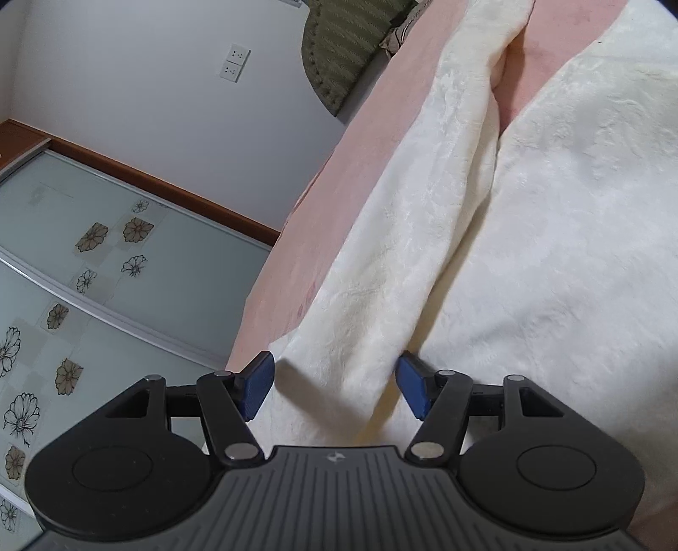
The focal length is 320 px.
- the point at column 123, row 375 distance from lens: 86.4 centimeters
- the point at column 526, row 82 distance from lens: 11.5 centimeters
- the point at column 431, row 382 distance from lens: 9.7 centimeters
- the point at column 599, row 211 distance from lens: 7.7 centimeters
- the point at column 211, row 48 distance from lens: 102.9 centimeters
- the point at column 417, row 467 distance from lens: 5.2 centimeters
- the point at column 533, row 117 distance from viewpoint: 10.5 centimeters
